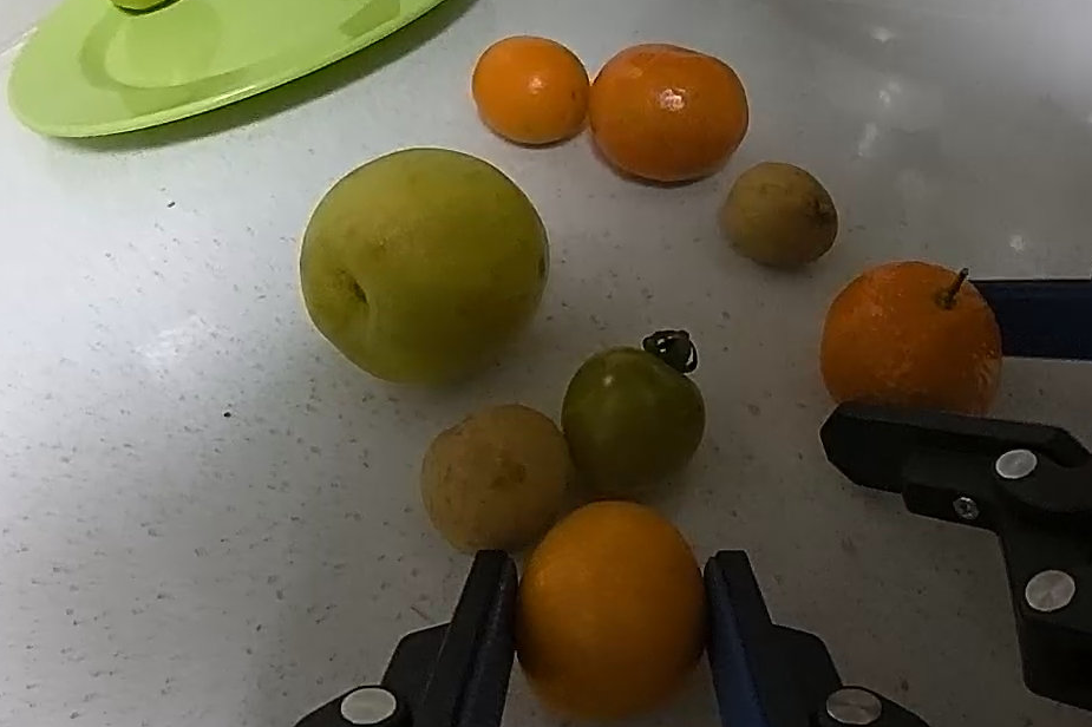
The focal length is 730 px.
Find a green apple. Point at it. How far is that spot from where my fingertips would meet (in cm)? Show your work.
Where the fingertips would meet: pixel (606, 575), depth ~ 13.1 cm
Green apple: pixel (424, 254), depth ~ 12.8 cm
Ahead = object depth - fingertip depth = 12.8 - 13.1 = -0.3 cm
Right of the fingertips ~ -3.3 cm
Down from the fingertips ~ -5.9 cm
Straight-line distance = sqrt(ahead**2 + right**2 + down**2) = sqrt((-0.3)**2 + (-3.3)**2 + (-5.9)**2) = 6.8 cm
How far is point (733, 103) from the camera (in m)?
0.181
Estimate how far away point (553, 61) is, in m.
0.189
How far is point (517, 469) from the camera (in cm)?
12.3
